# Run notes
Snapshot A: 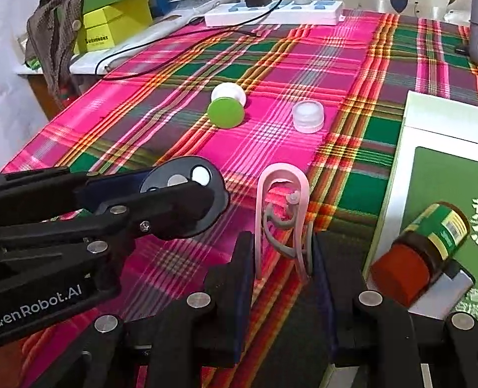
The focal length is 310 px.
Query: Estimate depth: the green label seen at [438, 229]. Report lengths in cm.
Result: 13.0 centimetres
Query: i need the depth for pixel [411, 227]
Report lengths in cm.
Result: 13.9 centimetres
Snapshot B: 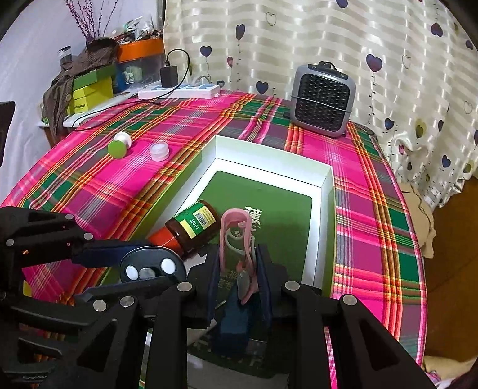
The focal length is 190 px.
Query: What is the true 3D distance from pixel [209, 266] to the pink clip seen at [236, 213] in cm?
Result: 4.2 centimetres
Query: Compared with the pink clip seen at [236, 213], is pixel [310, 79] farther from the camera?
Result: yes
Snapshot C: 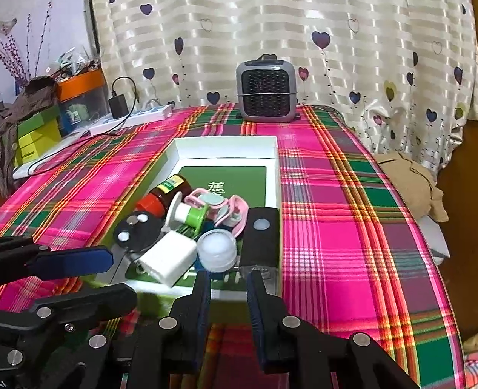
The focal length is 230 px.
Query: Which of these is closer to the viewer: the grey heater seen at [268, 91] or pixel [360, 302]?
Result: pixel [360, 302]
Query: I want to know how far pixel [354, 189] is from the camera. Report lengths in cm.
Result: 25.8 centimetres
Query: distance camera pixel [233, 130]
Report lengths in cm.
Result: 43.9 centimetres
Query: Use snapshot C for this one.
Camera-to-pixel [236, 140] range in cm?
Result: 31.8 centimetres
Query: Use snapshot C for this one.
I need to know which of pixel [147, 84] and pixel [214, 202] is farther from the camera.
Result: pixel [147, 84]
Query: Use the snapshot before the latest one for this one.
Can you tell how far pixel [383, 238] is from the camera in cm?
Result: 17.2 centimetres
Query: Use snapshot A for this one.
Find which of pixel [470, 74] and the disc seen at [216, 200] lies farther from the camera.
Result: pixel [470, 74]
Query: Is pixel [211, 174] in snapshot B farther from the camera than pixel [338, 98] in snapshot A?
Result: no
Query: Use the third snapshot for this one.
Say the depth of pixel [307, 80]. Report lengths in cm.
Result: 69.1 centimetres
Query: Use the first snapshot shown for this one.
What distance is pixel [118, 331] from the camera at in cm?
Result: 7.1 centimetres
